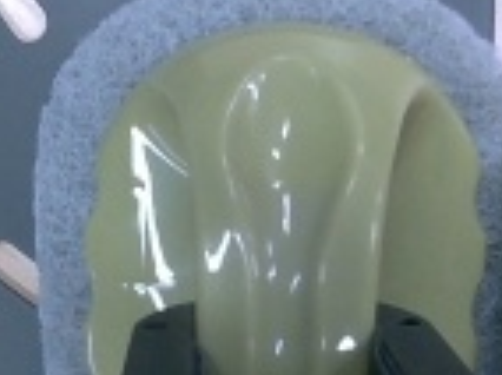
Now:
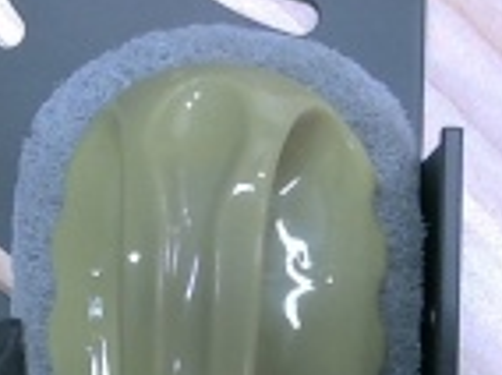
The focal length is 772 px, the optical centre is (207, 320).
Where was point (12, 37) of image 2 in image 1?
[33, 29]
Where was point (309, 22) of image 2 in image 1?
hidden
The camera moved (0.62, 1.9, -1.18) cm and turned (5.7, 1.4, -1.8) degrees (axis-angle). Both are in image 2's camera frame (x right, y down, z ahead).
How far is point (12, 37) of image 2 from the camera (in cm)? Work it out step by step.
In image 1: (33, 29)
Lens distortion: small
With the camera's turn undone = (33, 29) rotated by (-5.7, -1.4, 1.8) degrees = (27, 107)
Shift in y = 107 − 37 = 70 px
Pixels from centre = 107 − 320 = -213 px
Depth = (focal length × move down − pixels from centre × move ahead) ÷ shift = (772 × 1.9 − (-213) × (-1.18)) ÷ 70 = (1466.8 − 251.34) ÷ 70 = 1215.46 ÷ 70 = 17.4 cm
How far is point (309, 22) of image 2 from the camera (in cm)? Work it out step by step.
In image 1: hidden, so can't triangulate
Depth by eye ≈ 16.8 cm
